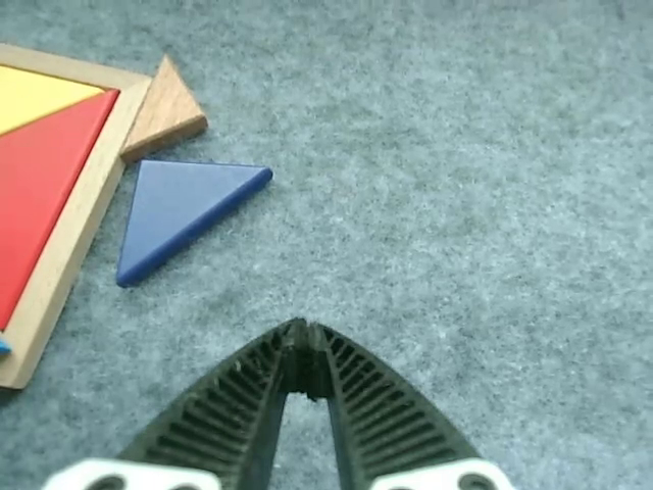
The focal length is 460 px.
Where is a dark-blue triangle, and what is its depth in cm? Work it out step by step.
Pixel: (174, 213)
Edge pixels: (142, 160), (200, 235)
Apparent size = √((200 - 142)² + (235 - 160)²) = 95 px
True size ≈ 3.5 cm
Distance from the camera = focal length · true size / apparent size = 460 · 3.5 / 95 = 16.9 cm
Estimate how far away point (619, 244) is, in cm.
17.3
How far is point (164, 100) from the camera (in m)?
0.177
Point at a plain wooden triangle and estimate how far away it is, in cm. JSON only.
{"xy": [163, 108], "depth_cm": 17.5}
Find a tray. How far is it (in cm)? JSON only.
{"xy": [70, 234], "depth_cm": 15.5}
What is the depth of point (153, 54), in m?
0.196
